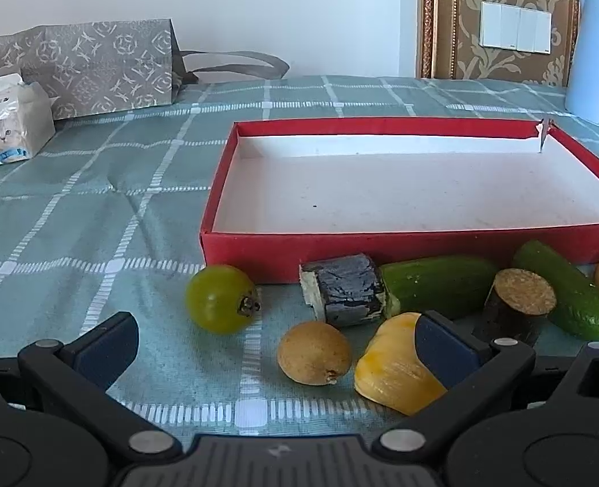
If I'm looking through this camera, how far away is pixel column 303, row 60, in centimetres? It's 79 centimetres away.
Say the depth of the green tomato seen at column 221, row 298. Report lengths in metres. 0.19 metres, roughly.
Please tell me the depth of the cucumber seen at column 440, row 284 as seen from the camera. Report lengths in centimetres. Estimated at 20 centimetres.
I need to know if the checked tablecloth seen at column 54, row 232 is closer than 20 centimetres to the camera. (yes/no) No.
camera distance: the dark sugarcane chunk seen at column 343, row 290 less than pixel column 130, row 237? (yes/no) Yes.
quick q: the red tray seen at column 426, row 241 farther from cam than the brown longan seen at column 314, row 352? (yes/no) Yes.
